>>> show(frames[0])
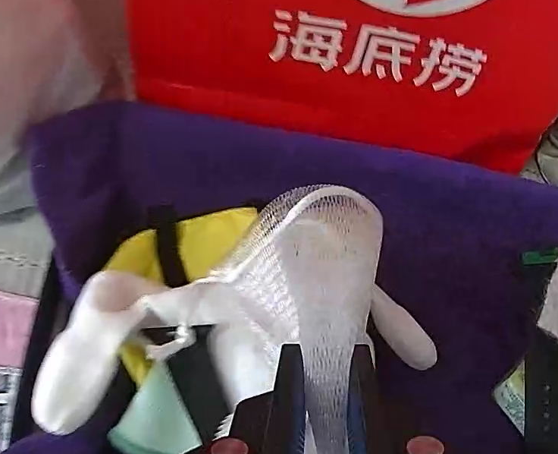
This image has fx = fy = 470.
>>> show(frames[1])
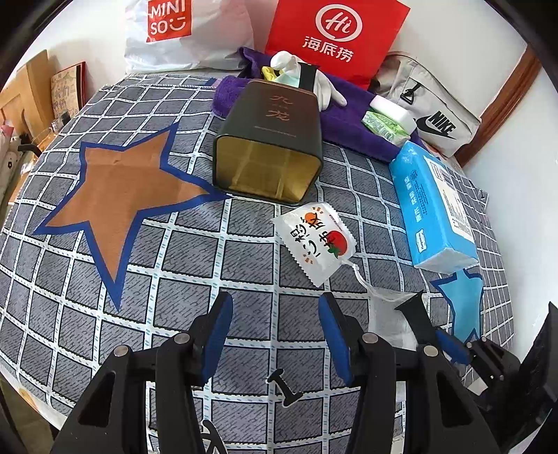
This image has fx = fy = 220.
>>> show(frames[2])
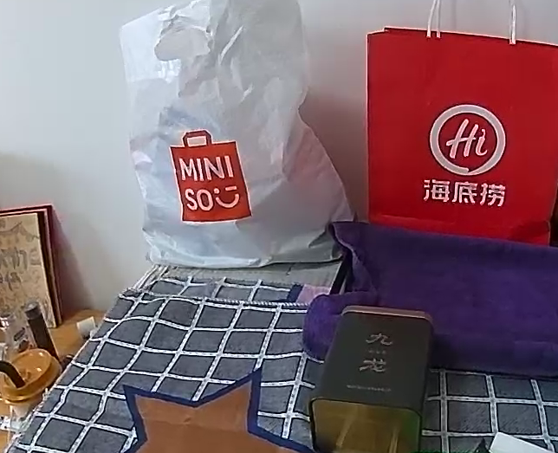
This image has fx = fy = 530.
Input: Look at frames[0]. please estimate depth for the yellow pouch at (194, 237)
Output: 19.9 cm.
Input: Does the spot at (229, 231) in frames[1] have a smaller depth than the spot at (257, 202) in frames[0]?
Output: Yes.
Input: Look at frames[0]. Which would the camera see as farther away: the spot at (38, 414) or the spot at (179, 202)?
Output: The spot at (179, 202).
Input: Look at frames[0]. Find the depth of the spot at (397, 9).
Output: 17.1 cm.
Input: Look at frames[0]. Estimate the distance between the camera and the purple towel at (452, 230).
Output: 24.4 cm.
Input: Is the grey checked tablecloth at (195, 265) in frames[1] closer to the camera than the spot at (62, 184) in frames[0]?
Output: Yes.
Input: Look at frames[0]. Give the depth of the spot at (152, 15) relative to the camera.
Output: 18.3 cm.
